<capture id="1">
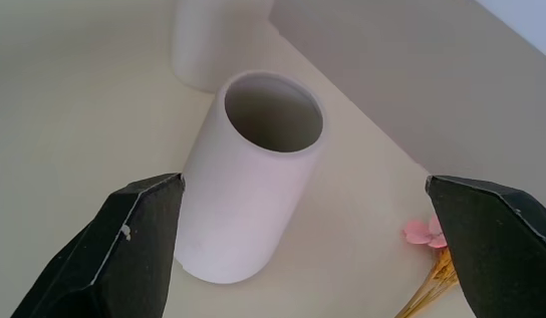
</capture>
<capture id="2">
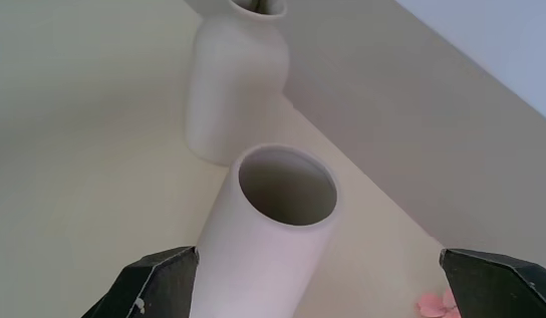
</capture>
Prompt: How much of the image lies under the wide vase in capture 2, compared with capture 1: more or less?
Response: less

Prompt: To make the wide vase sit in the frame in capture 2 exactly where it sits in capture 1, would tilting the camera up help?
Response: no

